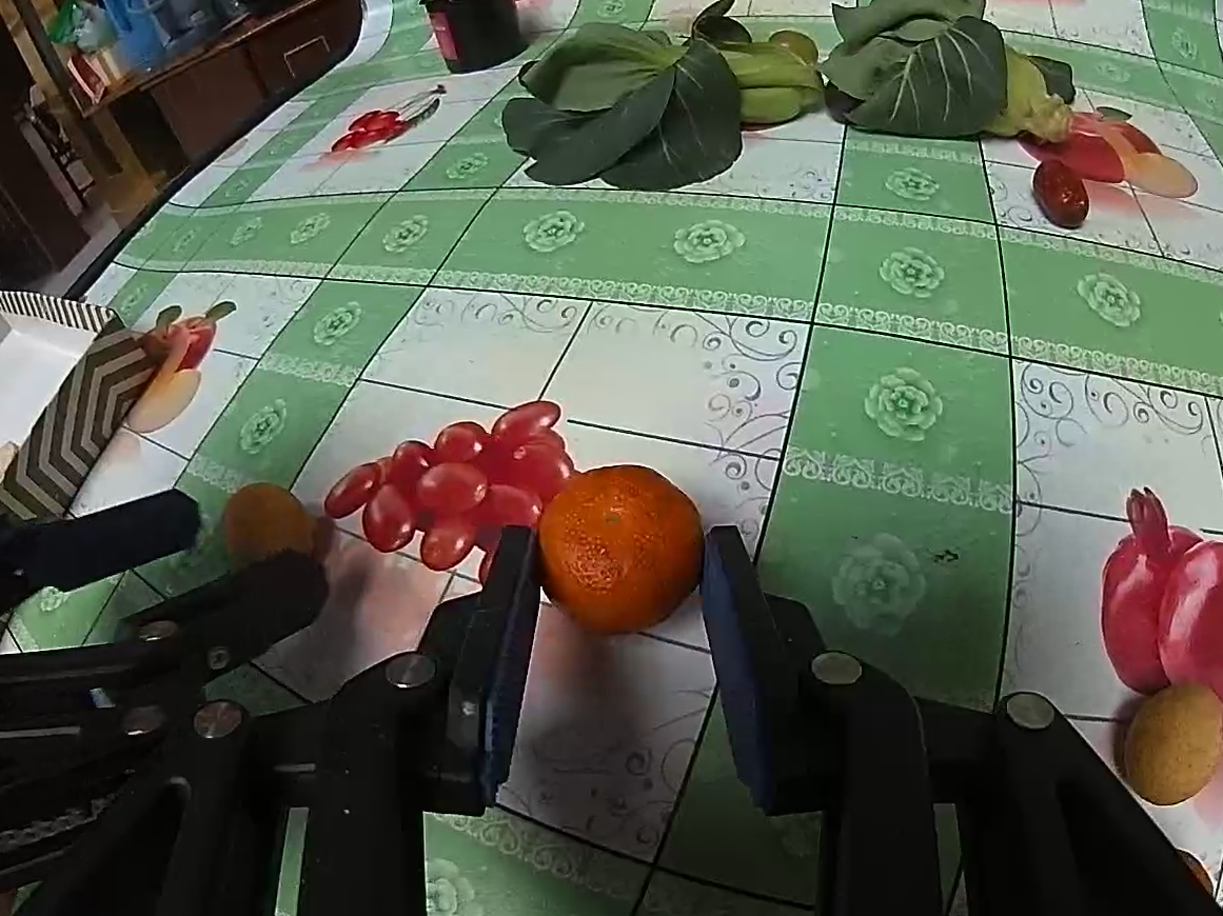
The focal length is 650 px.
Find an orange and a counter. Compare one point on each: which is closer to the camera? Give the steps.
Orange: at (622, 546), depth: about 11.4 cm
Counter: at (909, 289), depth: about 18.0 cm
Depths: 11.4 < 18.0
Answer: orange
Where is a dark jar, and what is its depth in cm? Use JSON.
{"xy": [474, 20], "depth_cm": 36.0}
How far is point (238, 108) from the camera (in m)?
1.251
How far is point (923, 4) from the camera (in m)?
0.230
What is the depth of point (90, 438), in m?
0.215
